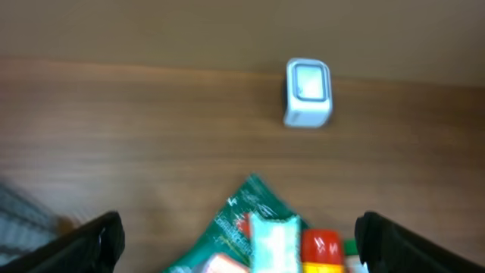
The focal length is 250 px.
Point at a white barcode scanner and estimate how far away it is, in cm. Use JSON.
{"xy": [308, 87], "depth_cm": 50.1}
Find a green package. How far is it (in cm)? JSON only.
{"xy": [223, 239], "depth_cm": 38.6}
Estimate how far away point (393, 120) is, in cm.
58.5
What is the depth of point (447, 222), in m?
0.474
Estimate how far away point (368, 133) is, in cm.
55.7
